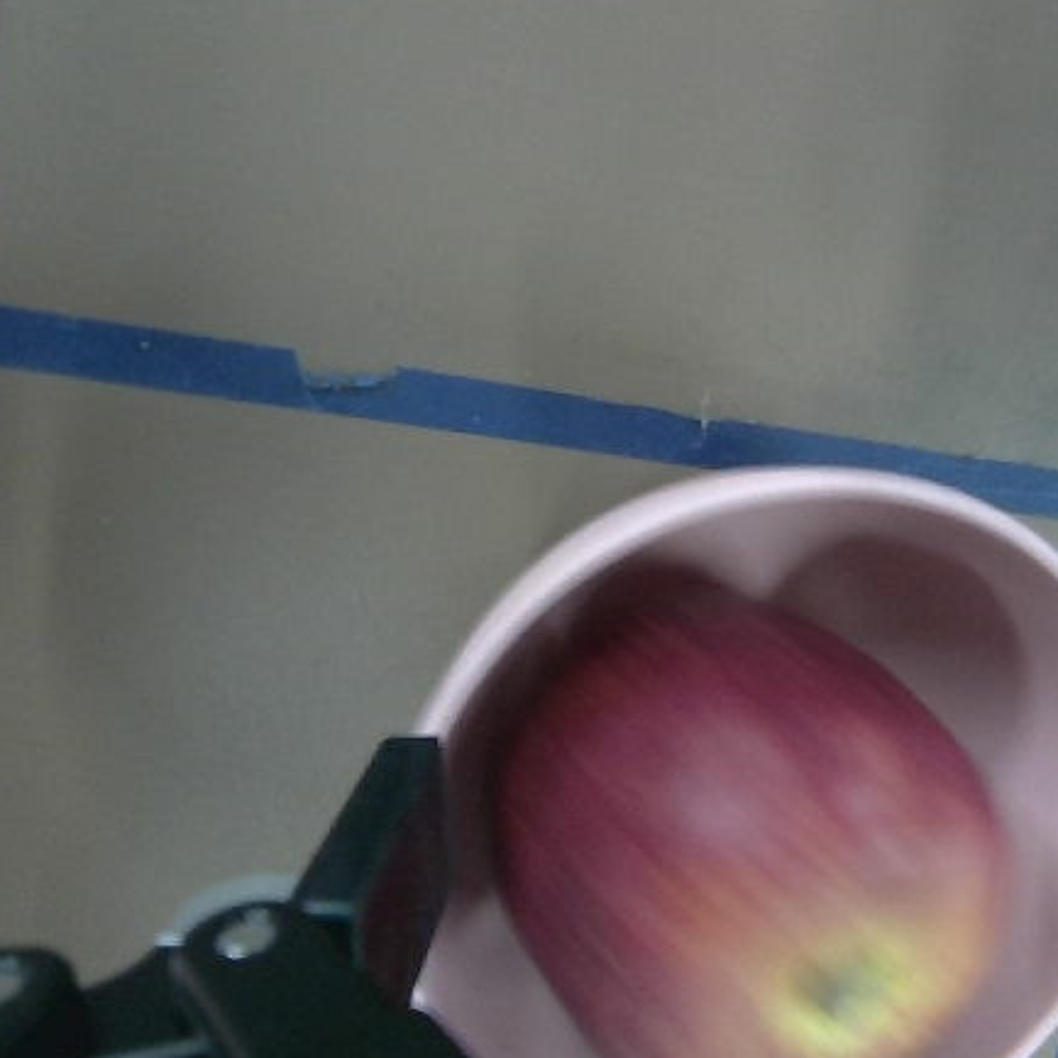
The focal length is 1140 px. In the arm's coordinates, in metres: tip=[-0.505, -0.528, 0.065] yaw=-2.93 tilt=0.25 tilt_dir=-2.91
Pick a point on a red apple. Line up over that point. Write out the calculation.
Red apple: pixel (756, 853)
Where the gripper would land: (784, 771)
Error right in the image ≈ -0.006 m
Error up in the image ≈ -0.009 m
Image right, in the arm's axes = (cos(yaw), sin(yaw)) = (cos(-2.93), sin(-2.93)) = (-0.978, -0.210)
Image up, in the arm's axes = (-sin(yaw), cos(yaw)) = (0.210, -0.978)
Move = error right * image right + error up * image up = -0.006 * (-0.978, -0.210) + (-0.009) * (0.210, -0.978) = (0.004, 0.010) m
Goal = tip + move = (-0.505, -0.528) + (0.004, 0.010) = (-0.501, -0.518) m
Distance to move = sqrt(0.004^2 + 0.010^2) = 0.011 m
Lined up before moving (within 0.02 m)? 0.011 < 0.02, so yes
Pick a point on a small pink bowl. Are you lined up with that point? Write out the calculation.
Small pink bowl: pixel (907, 565)
Where the gripper would land: (784, 771)
Error right in the image ≈ 0.036 m
Error up in the image ≈ 0.016 m
Image right, in the arm's axes = (cos(yaw), sin(yaw)) = (cos(-2.93), sin(-2.93)) = (-0.978, -0.210)
Image up, in the arm's axes = (-sin(yaw), cos(yaw)) = (0.210, -0.978)
Move = error right * image right + error up * image up = 0.036 * (-0.978, -0.210) + 0.016 * (0.210, -0.978) = (-0.032, -0.023) m
Goal = tip + move = (-0.505, -0.528) + (-0.032, -0.023) = (-0.537, -0.551) m
Distance to move = sqrt((-0.032)^2 + (-0.023)^2) = 0.039 m
Lined up (within 0.02 m)? 0.039 >= 0.02, so no
